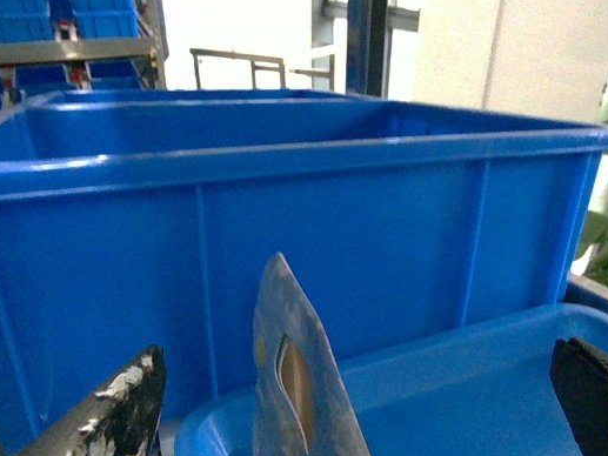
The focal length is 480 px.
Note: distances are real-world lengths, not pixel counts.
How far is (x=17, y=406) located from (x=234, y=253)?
146 millimetres

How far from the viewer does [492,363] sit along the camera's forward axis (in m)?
0.35

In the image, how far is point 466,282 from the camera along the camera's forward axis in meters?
0.36

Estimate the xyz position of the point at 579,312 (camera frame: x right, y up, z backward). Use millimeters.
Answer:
(225, -69, -373)

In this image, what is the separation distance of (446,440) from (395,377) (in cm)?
5.4

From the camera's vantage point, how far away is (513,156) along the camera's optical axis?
34.3 centimetres

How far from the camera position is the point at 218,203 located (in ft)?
0.87

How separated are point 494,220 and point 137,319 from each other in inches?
10.35

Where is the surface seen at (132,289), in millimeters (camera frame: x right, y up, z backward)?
(-94, -34, -264)

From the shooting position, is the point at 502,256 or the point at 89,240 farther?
the point at 502,256

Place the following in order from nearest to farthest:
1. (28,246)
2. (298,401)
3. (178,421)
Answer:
(298,401) < (28,246) < (178,421)

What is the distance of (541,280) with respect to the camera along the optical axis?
1.325 feet

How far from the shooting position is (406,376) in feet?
1.09

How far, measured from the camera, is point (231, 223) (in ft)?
0.89

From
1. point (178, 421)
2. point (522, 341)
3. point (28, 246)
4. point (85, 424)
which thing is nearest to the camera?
point (85, 424)

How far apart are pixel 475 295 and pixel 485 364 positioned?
5.6 centimetres

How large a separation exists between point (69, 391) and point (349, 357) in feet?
0.62

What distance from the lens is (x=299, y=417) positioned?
0.506ft

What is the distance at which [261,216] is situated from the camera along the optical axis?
27.8 centimetres

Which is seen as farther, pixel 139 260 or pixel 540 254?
pixel 540 254

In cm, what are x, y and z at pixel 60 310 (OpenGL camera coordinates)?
(-12.8, -4.4, -25.3)

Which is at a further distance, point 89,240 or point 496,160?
point 496,160

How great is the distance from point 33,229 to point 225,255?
97mm
